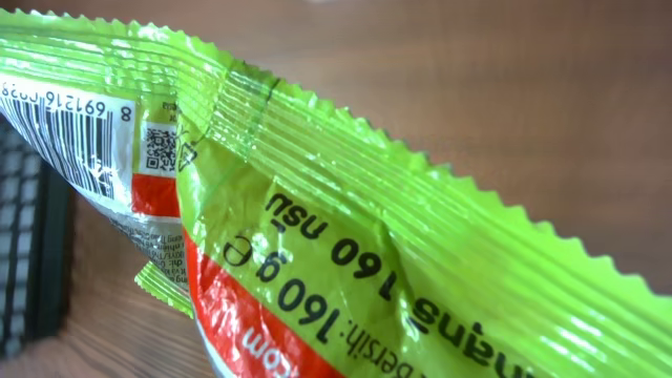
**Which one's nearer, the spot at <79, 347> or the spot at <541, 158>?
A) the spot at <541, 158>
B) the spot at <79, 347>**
A

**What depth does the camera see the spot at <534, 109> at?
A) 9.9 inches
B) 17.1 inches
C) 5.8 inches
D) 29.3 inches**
A

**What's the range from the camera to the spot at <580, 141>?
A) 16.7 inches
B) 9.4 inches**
B

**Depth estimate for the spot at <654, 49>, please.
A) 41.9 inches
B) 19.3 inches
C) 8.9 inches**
C

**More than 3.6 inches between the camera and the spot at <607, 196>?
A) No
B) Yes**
B

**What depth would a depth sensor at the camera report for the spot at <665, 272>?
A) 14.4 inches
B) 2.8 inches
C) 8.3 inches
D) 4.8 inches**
C

